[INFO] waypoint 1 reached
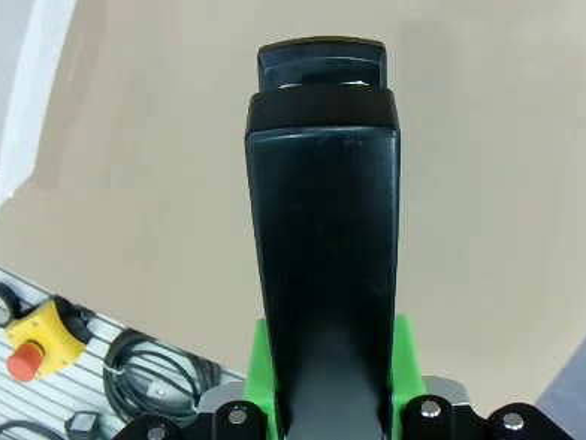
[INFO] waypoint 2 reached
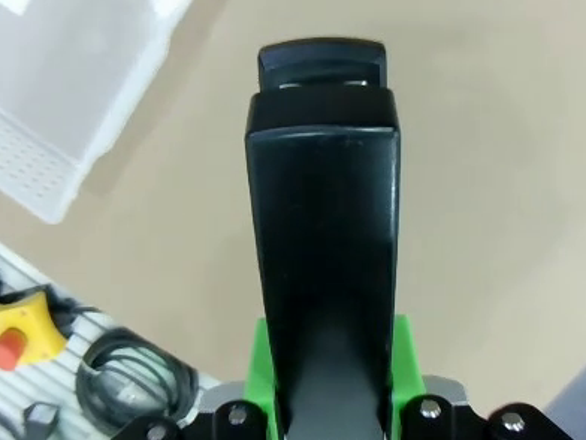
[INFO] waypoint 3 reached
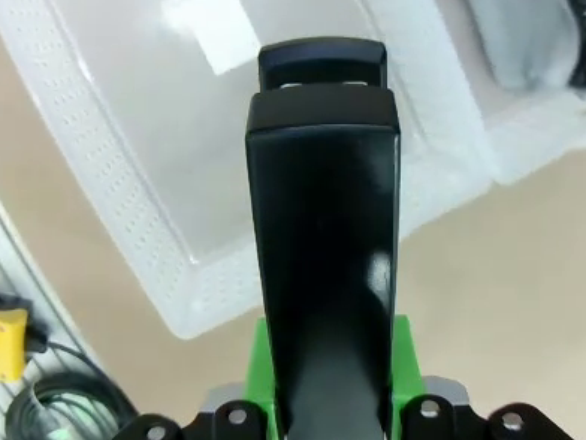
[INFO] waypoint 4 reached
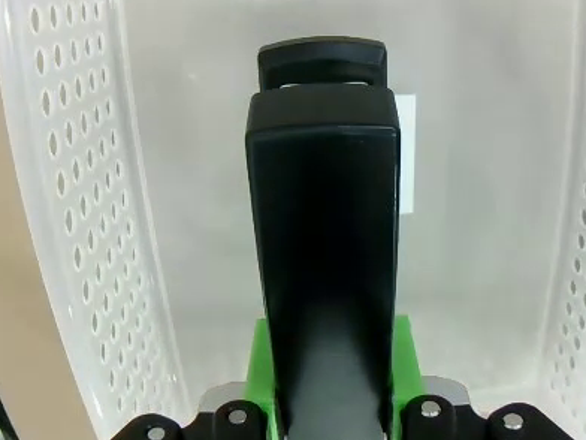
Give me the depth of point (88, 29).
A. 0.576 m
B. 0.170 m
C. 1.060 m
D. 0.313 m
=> B. 0.170 m
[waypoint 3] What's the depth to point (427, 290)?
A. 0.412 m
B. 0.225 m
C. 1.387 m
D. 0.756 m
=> A. 0.412 m
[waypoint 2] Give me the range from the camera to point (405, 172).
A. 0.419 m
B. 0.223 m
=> A. 0.419 m
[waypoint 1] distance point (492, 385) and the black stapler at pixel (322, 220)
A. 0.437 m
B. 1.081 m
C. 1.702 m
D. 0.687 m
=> A. 0.437 m
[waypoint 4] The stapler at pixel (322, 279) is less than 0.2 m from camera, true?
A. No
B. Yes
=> B. Yes
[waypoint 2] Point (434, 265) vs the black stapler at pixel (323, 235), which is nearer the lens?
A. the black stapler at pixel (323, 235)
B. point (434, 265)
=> A. the black stapler at pixel (323, 235)
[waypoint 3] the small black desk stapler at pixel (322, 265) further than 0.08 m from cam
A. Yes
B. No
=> A. Yes
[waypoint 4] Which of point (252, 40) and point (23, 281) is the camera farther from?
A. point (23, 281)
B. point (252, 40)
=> A. point (23, 281)
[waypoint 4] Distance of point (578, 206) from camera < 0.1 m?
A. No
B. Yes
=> A. No
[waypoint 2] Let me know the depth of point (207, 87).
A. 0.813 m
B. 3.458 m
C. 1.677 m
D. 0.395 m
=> D. 0.395 m
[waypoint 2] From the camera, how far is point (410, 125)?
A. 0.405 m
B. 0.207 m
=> A. 0.405 m
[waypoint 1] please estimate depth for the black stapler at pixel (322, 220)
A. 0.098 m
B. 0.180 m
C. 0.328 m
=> A. 0.098 m
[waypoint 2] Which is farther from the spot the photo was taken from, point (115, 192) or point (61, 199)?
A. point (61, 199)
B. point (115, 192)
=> B. point (115, 192)
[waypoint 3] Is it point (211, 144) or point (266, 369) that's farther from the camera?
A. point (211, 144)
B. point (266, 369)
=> A. point (211, 144)
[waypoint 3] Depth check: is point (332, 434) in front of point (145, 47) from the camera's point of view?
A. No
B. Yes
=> B. Yes
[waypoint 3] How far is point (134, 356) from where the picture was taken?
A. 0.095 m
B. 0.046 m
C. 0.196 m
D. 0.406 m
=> D. 0.406 m
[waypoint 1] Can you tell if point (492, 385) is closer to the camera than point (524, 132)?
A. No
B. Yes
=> A. No
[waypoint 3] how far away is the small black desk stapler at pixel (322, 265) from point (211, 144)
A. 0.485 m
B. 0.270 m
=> B. 0.270 m
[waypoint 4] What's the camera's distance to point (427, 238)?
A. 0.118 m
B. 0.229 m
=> B. 0.229 m
